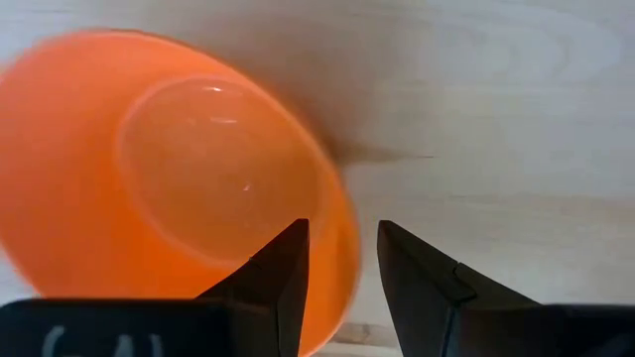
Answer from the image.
<question>What forward distance along the gripper's pointing direction separates the fingertips from the orange mini bowl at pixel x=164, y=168?</question>
<answer>I'd say 35 mm.</answer>
<question>gripper axis vs the orange mini bowl: inside 30 mm?</question>
<answer>No</answer>
